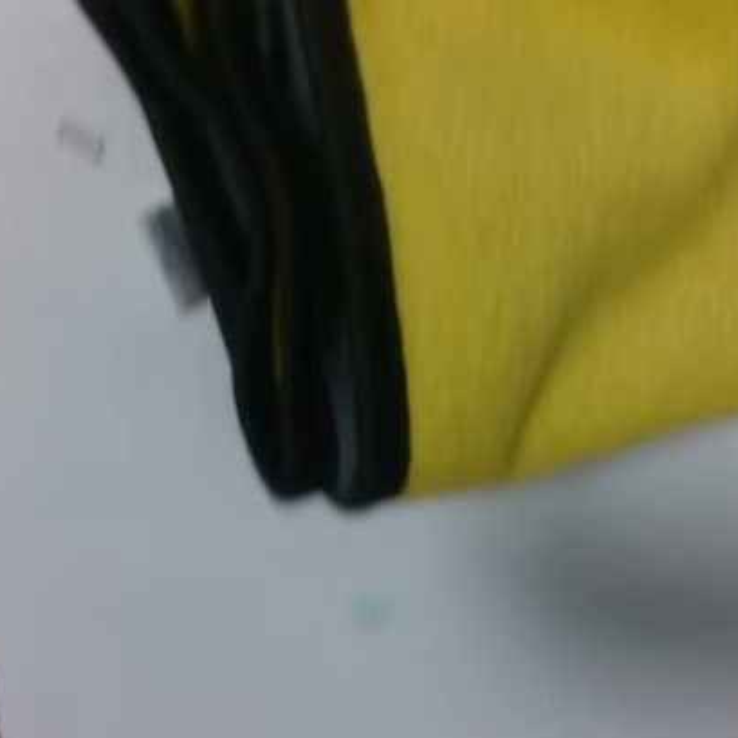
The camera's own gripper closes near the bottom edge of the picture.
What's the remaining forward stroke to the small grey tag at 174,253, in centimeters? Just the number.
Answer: 13.6
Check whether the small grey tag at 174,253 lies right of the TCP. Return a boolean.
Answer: False
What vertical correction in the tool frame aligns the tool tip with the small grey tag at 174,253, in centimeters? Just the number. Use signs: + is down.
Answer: -2.1
